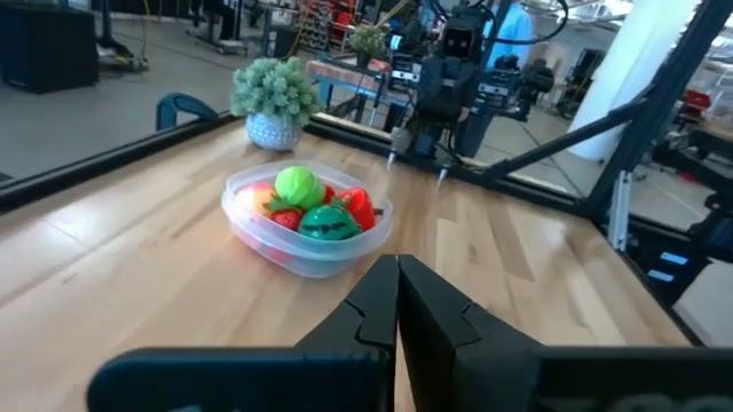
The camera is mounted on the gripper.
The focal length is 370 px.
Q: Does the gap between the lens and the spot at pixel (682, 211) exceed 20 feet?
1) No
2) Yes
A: 1)
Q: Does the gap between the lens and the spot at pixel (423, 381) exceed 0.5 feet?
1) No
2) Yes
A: 1)
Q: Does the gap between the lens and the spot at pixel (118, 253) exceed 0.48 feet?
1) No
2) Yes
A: 2)
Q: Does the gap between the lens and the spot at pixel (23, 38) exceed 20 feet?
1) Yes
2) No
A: 2)
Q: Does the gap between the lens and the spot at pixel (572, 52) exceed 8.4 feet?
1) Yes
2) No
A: 1)
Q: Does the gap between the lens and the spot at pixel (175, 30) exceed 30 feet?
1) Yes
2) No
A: 2)
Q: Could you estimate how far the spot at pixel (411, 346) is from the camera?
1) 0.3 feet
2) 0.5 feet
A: 1)
